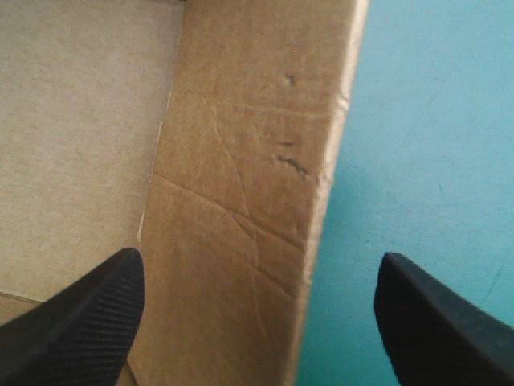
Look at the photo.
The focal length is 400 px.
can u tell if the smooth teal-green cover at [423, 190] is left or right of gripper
right
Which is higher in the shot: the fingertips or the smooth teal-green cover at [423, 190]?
The smooth teal-green cover at [423, 190]
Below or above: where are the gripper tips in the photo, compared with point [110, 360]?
Above
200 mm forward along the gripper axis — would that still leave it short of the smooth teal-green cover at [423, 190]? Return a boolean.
False
